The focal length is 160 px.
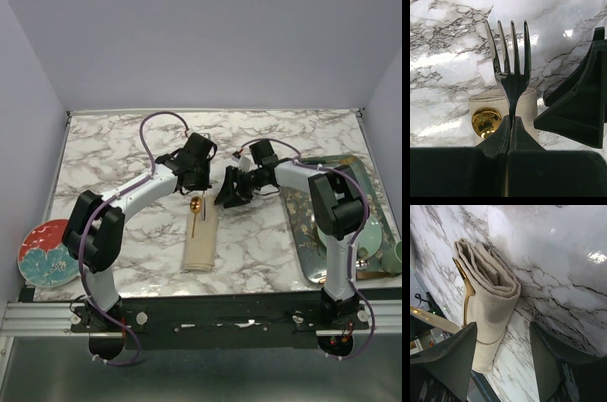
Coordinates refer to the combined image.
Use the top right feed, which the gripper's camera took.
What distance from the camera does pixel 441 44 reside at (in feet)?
0.671

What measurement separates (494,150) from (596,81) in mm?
104

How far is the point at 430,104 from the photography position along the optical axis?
0.723 feet

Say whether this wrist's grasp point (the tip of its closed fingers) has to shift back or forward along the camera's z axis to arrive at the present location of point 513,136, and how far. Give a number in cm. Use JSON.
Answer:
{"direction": "back", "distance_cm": 5.2}

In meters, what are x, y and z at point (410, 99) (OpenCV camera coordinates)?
(-0.126, 0.001, 0.215)

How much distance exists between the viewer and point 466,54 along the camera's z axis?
212 mm

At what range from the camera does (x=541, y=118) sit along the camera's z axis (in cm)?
18.5

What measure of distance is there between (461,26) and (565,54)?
0.146m

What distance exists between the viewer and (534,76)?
232mm

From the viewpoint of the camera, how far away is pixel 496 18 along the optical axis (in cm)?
20.6

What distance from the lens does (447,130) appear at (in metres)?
0.232

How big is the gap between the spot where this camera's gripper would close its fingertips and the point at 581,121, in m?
0.069

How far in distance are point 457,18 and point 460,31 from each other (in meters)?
0.015

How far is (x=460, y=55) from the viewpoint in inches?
8.30

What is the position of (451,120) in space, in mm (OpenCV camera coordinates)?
(-78, 31, 230)

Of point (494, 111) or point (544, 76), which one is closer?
point (494, 111)

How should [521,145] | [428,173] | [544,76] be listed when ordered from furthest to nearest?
1. [544,76]
2. [521,145]
3. [428,173]

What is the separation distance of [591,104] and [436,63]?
186 millimetres

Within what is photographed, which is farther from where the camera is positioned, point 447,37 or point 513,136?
point 447,37

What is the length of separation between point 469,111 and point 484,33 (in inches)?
4.14

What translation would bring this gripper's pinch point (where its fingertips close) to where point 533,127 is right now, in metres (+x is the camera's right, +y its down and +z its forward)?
(0.031, 0.021, 0.077)

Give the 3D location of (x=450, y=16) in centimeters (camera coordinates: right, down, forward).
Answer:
(-6.9, -9.9, 19.9)

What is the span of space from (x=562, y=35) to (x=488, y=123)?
160mm

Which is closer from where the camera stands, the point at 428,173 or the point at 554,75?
the point at 428,173

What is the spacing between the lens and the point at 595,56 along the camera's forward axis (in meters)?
0.116

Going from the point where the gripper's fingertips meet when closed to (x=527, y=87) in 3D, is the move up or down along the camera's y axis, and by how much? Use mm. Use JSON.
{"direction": "up", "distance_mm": 35}

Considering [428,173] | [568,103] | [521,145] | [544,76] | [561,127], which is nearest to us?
[428,173]
